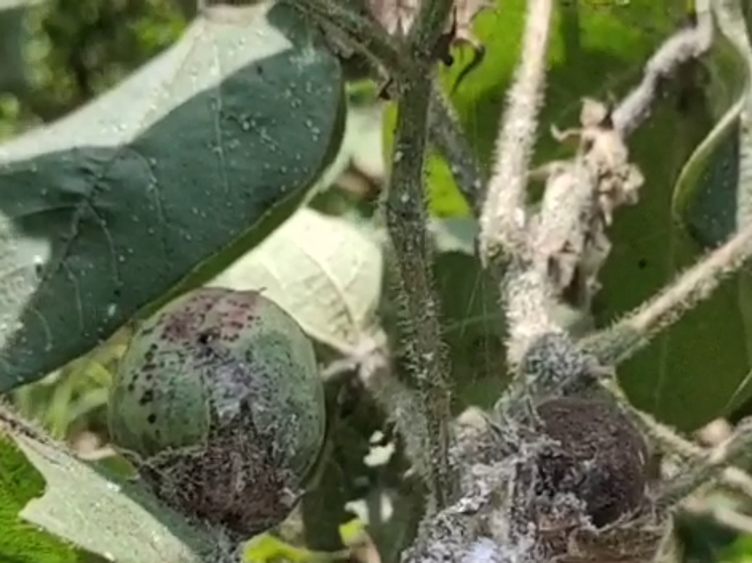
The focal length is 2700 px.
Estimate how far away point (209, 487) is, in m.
0.406
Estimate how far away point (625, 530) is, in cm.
41.1
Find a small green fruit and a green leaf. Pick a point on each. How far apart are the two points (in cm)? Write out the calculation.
Small green fruit: pixel (221, 409), depth ≈ 40.7 cm
Green leaf: pixel (5, 538), depth ≈ 39.0 cm
Gap across the image ≈ 3.6 cm
Depth gap = 40.7 − 39.0 = 1.7 cm
Straight-line distance = √(gap across the image² + depth gap²) = √(3.6² + 1.7²) = 4.0 cm
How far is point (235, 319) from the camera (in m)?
0.415
